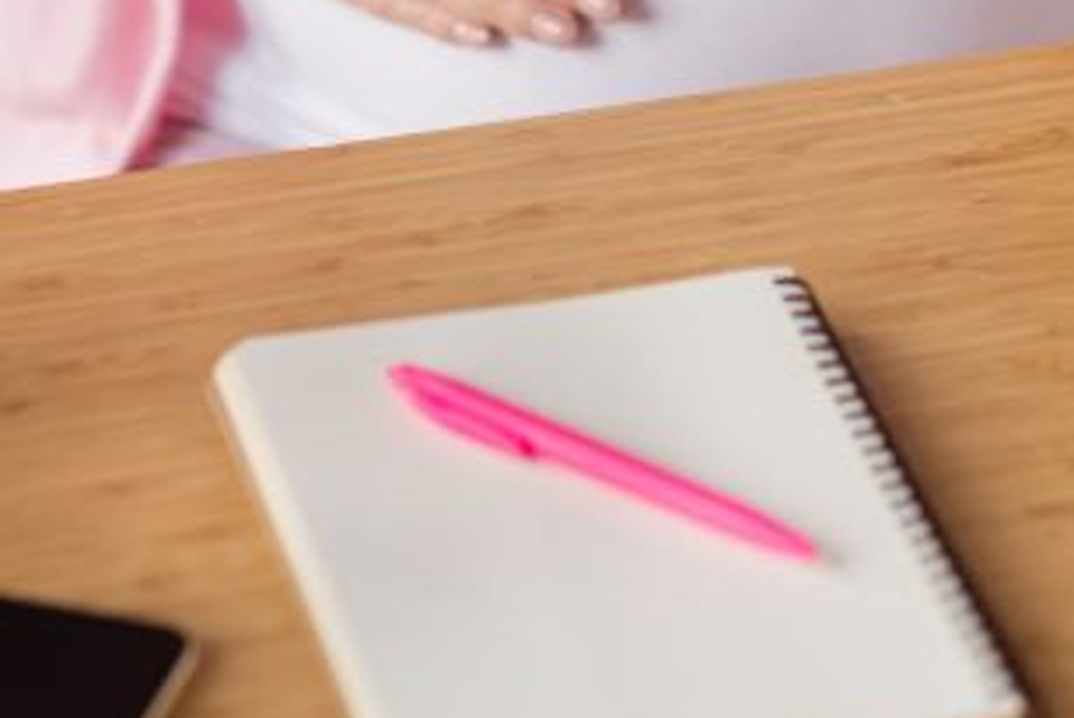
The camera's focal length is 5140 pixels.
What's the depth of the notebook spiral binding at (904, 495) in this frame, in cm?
150.1 centimetres.
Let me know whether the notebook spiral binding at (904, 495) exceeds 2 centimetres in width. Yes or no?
No.
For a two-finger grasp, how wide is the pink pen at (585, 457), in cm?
1.0 centimetres.
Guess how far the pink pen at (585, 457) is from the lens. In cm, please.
149.9 centimetres.
